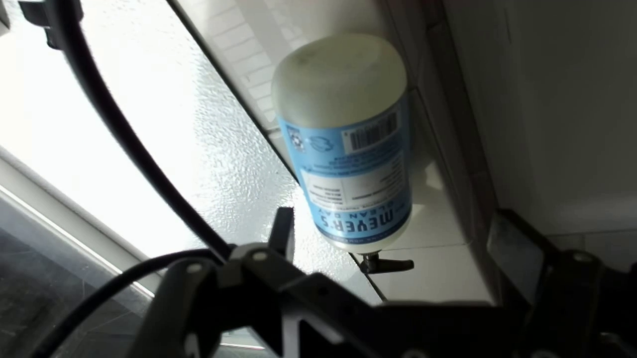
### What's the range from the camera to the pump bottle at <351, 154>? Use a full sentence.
Looking through the camera, the pump bottle at <351, 154> is about 16.8 centimeters away.

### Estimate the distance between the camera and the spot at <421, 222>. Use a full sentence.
From the viewpoint of this photo, the spot at <421, 222> is 29.1 centimeters away.

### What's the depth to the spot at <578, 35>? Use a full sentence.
The spot at <578, 35> appears at a camera distance of 25.9 centimeters.

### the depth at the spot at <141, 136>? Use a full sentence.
The distance from the camera to the spot at <141, 136> is 29.5 centimeters.

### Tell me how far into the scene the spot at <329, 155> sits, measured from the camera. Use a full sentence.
The range from the camera to the spot at <329, 155> is 17.0 centimeters.

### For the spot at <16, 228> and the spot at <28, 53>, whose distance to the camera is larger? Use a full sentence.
Comparing how far the spot at <16, 228> and the spot at <28, 53> are from the camera, the farther is the spot at <16, 228>.

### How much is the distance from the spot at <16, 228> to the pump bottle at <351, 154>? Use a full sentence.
Measured in 3D, the distance from the spot at <16, 228> to the pump bottle at <351, 154> is 43.6 centimeters.

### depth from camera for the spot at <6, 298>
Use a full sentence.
The distance between the lens and the spot at <6, 298> is 42.6 centimeters.

